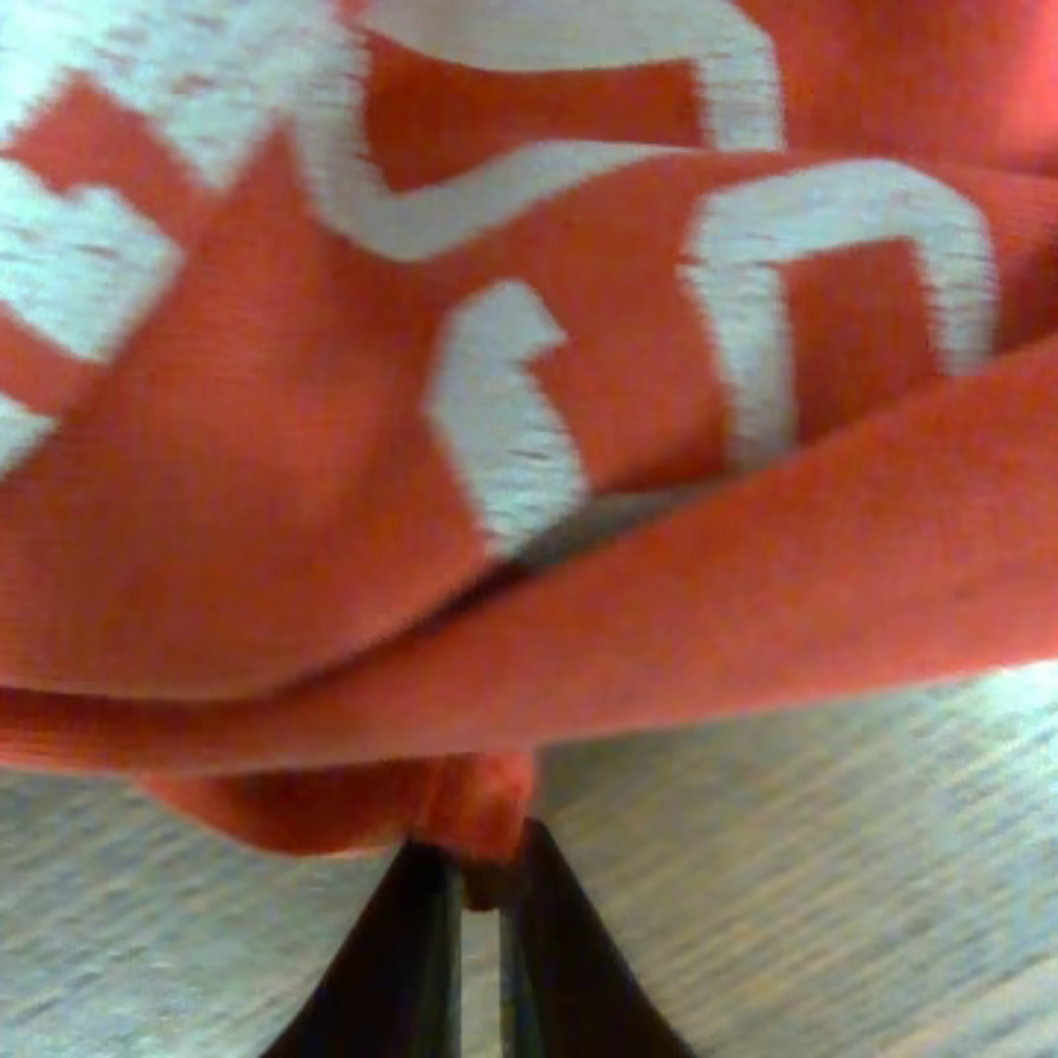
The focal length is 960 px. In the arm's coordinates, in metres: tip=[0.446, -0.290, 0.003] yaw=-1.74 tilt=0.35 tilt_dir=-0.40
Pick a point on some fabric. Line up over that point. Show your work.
Fabric: at (280, 401)
Where the gripper would land: (477, 869)
Offset right in the image ≈ -0.016 m
Offset up in the image ≈ 0.046 m
Image right, in the arm's axes = (cos(yaw), sin(yaw)) = (cos(-1.74), sin(-1.74)) = (-0.168, -0.986)
Image up, in the arm's axes = (-sin(yaw), cos(yaw)) = (0.986, -0.168)
Move = offset right * image right + offset up * image up = -0.016 * (-0.168, -0.986) + 0.046 * (0.986, -0.168) = (0.048, 0.008) m
New position = tip + move = (0.446, -0.290) + (0.048, 0.008) = (0.494, -0.282) m
Distance to move = sqrt(0.048^2 + 0.008^2) = 0.049 m
Lined up before moving (within 0.02 m)? 0.049 >= 0.02, so no
